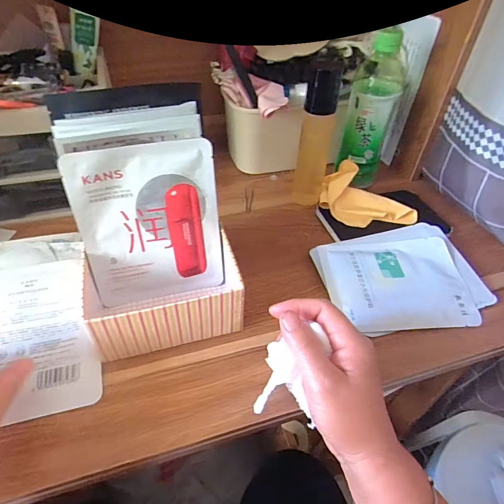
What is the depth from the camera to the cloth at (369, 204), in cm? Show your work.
Edges: (339, 165), (413, 224)
Real size across the line of sight ≈ 13.3 cm
Apparent size = √((413 - 339)² + (224 - 165)²) = 95 px
Focal length ≈ 350 px
Distance from the camera = focal length · real size / apparent size = 350 · 13.3 / 95 = 49.0 cm
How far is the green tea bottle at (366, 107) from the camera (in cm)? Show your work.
Edges: (401, 28), (352, 182)
Real size across the line of sight ≈ 22.6 cm
Apparent size = √((401 - 352)² + (182 - 28)²) = 162 px
Distance from the camera = focal length · real size / apparent size = 350 · 22.6 / 162 = 48.8 cm
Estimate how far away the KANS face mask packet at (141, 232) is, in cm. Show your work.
Edges: (130, 145), (150, 300)
Real size across the line of sight ≈ 15.7 cm
Apparent size = √((150 - 130)² + (300 - 145)²) = 156 px
Distance from the camera = focal length · real size / apparent size = 350 · 15.7 / 156 = 35.2 cm
